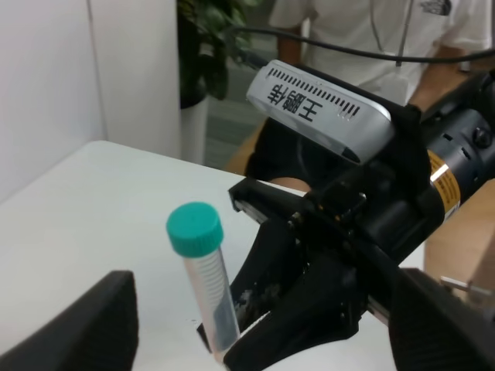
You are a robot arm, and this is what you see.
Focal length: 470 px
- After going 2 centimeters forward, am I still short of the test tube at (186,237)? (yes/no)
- Yes
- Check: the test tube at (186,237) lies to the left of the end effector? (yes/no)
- Yes
